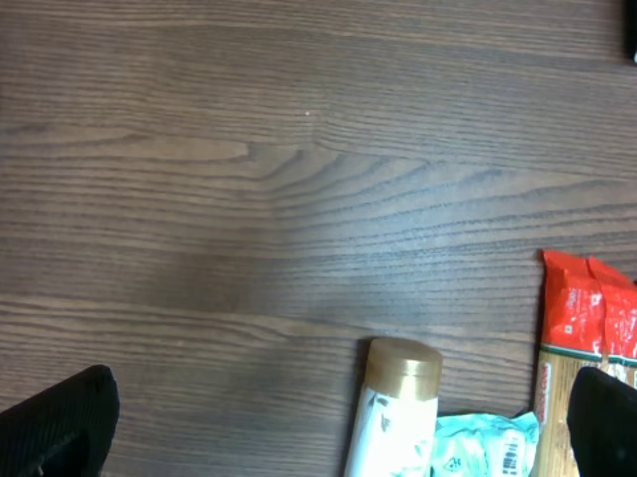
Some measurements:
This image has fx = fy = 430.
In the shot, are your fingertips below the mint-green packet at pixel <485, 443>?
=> No.
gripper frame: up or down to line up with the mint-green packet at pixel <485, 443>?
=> It's down in the gripper's frame.
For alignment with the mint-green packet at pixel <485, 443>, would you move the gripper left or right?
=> right
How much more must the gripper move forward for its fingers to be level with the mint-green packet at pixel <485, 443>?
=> About 123 millimeters, forward only.
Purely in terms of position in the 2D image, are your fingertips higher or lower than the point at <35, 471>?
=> The fingertips are higher in the 2D image.
